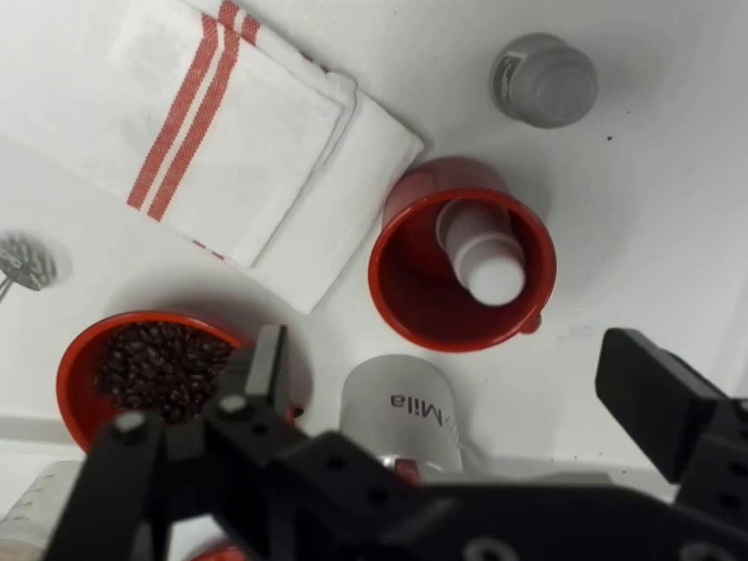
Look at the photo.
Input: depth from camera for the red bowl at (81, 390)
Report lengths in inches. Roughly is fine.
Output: 16
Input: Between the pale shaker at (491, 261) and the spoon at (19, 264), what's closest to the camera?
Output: pale shaker
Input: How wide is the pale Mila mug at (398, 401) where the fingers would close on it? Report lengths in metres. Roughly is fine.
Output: 0.08
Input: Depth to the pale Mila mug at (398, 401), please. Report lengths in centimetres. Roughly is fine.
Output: 37
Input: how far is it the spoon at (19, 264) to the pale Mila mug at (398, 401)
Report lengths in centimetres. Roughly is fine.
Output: 28
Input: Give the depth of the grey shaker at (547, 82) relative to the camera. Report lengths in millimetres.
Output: 253
